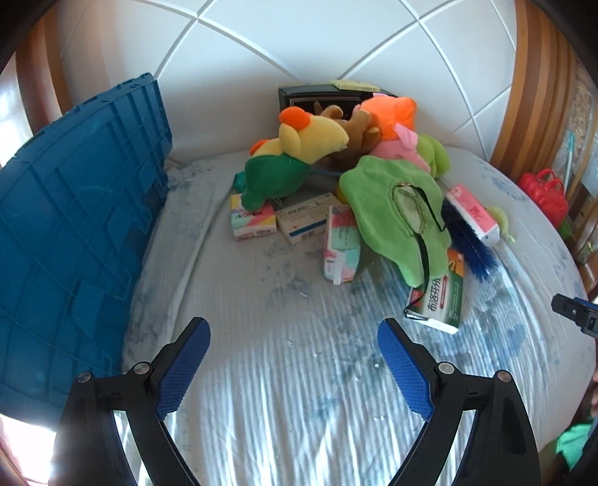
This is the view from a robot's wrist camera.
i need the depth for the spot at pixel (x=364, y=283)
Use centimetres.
32.7 cm
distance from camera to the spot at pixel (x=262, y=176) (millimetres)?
331 mm
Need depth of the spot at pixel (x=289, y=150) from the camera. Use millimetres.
316 mm
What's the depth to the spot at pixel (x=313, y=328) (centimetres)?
29.0 cm
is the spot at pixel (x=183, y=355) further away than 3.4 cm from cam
yes
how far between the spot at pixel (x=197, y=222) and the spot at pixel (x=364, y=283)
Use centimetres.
33.2 cm
